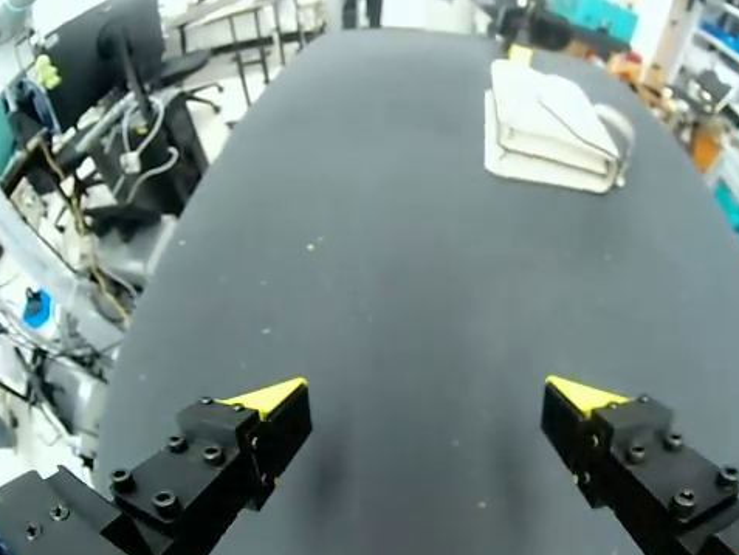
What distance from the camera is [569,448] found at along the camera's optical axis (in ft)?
0.251

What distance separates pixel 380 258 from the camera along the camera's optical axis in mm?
241

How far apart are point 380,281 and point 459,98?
0.298 metres

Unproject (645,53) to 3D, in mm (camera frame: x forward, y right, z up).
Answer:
(1794, 2611, 2243)

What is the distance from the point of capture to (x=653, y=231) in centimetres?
24.2

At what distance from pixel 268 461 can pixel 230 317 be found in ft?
0.509

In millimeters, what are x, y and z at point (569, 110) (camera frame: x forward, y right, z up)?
(276, 211, 183)

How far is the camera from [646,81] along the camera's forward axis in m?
1.958

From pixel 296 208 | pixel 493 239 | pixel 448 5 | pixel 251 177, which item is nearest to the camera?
pixel 493 239

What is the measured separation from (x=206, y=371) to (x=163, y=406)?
4.5 centimetres

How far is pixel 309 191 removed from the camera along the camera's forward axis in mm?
285

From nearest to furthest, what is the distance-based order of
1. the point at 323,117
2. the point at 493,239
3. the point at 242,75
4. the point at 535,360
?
the point at 535,360, the point at 493,239, the point at 323,117, the point at 242,75

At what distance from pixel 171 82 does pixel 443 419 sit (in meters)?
2.392

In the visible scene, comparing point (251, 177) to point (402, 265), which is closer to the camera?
point (402, 265)

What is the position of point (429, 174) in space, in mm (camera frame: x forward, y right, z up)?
(289, 54, 95)

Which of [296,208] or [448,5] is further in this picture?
[448,5]

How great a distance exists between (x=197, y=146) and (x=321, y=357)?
52.98 inches

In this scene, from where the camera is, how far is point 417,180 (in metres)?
0.285

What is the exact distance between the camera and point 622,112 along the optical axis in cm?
38.9

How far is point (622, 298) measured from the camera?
20.7 cm

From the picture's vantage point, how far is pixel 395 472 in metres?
0.161

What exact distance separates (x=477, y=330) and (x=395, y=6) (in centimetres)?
322.3

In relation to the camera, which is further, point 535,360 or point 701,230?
point 701,230
